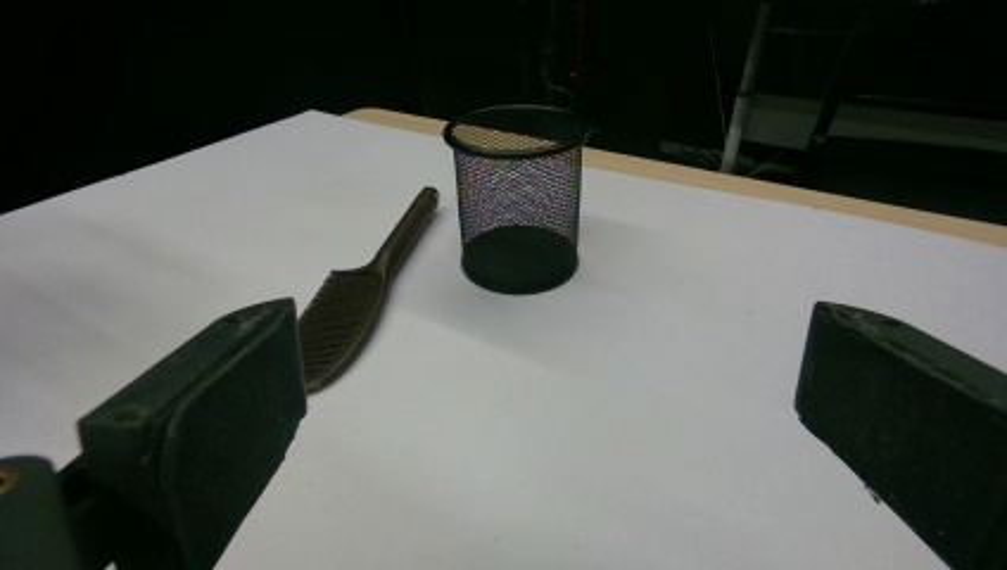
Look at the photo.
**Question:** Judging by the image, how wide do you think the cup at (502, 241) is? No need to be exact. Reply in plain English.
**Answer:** Roughly 3 in.

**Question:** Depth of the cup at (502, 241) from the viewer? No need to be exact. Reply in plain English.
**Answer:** Roughly 13 in from the viewpoint.

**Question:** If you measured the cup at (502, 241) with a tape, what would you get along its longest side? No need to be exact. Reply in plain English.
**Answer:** I'd guess 5 in.

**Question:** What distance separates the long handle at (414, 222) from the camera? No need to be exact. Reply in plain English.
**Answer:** 16 in.

